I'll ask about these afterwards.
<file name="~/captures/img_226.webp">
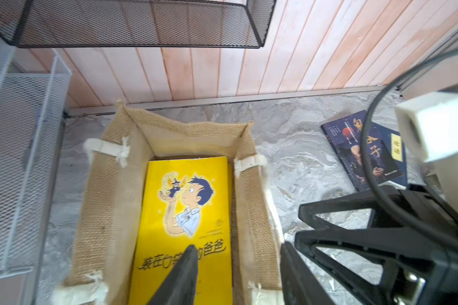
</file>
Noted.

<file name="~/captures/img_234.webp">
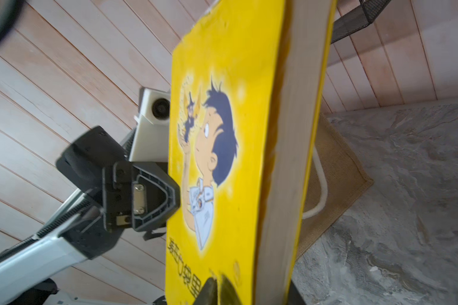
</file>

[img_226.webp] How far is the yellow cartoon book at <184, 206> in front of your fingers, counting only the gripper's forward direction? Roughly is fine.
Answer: approximately 165 millimeters
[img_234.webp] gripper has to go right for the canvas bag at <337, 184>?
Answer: yes
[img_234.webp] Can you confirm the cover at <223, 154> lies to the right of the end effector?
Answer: no
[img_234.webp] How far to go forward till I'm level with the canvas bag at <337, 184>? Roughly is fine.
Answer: approximately 311 millimeters
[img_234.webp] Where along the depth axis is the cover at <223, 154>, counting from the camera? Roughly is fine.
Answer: approximately 100 millimeters
